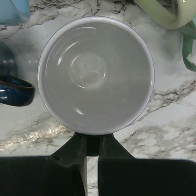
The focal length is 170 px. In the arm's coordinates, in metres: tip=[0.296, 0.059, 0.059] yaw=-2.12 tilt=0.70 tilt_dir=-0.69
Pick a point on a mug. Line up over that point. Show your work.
Mug: at (96, 73)
Spot straight below the gripper: (93, 114)
Gap right in the picture ≈ 0.000 m
Gap up in the picture ≈ 0.046 m
Picture right, in the arm's axes = (cos(yaw), sin(yaw)) = (cos(-2.12), sin(-2.12)) = (-0.522, -0.853)
Picture up, in the arm's axes = (-sin(yaw), cos(yaw)) = (0.853, -0.522)
Move = gap right · picture right + gap up · picture up = 0.000 · (-0.522, -0.853) + 0.046 · (0.853, -0.522) = (0.039, -0.024) m
Goal = tip + move = (0.296, 0.059) + (0.039, -0.024) = (0.335, 0.035) m
Length of the move = √(0.039² + (-0.024)²) = 0.046 m
Lined up already (within 0.02 m)? 0.046 ≥ 0.02, so no
